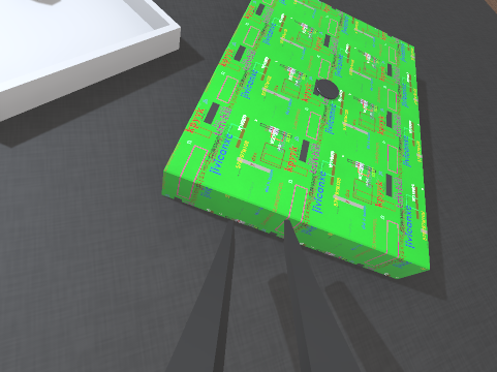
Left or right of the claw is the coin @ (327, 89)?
right
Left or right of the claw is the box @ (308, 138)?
right
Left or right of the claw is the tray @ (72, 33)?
left
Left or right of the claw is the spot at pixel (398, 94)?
right
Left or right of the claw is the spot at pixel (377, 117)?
right
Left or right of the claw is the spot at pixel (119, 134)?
left
